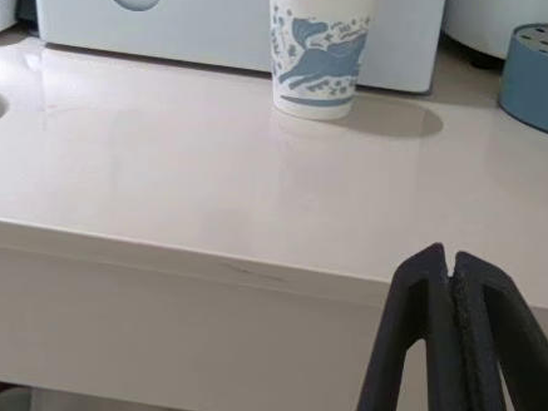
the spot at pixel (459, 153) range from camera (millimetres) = 517
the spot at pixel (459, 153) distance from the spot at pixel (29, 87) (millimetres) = 272
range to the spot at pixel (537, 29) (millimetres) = 620
